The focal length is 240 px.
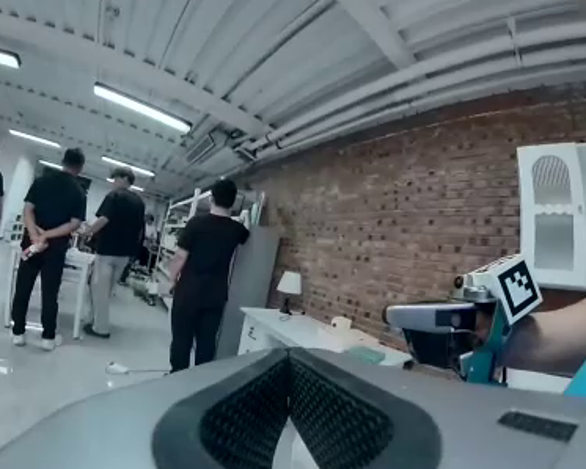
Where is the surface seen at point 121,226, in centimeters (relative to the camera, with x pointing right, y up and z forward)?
(-168.0, 8.2, 202.2)

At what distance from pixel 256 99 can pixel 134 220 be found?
1918 millimetres

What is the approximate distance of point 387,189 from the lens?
1.820 meters

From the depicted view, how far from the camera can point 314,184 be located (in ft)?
8.167

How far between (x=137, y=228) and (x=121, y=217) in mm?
222

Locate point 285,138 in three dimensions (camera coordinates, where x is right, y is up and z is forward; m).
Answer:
(-0.088, 1.117, 2.646)

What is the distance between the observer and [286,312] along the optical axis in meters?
2.032

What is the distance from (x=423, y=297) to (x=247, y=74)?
2585mm

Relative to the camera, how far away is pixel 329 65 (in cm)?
187.8

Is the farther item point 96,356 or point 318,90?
point 318,90

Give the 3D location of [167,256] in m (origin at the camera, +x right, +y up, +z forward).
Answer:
(-2.516, -0.439, 4.394)

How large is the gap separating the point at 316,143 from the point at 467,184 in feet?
5.637

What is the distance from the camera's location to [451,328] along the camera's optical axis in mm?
234

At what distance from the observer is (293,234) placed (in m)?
2.557

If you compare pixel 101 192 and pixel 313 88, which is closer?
pixel 313 88

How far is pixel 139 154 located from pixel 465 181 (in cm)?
603.3

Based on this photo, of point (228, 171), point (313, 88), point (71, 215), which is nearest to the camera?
point (71, 215)

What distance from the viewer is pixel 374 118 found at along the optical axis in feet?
6.189

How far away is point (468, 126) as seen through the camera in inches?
54.83

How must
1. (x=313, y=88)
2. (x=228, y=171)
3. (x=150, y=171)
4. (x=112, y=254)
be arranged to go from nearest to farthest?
(x=112, y=254) < (x=313, y=88) < (x=228, y=171) < (x=150, y=171)

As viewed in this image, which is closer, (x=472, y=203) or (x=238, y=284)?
(x=472, y=203)

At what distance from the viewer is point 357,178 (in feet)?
6.824

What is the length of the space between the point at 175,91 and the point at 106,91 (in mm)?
779
